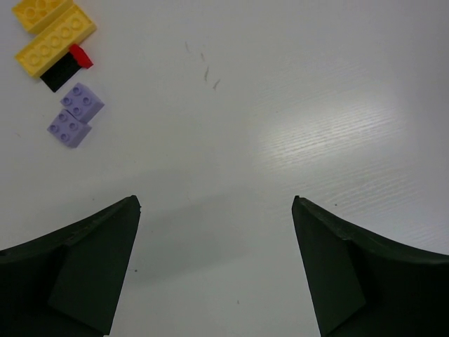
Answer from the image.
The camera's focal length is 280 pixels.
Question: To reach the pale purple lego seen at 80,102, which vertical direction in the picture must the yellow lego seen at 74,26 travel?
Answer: down

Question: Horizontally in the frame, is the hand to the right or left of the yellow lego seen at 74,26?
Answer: right

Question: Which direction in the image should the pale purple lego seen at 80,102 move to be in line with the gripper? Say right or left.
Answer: right

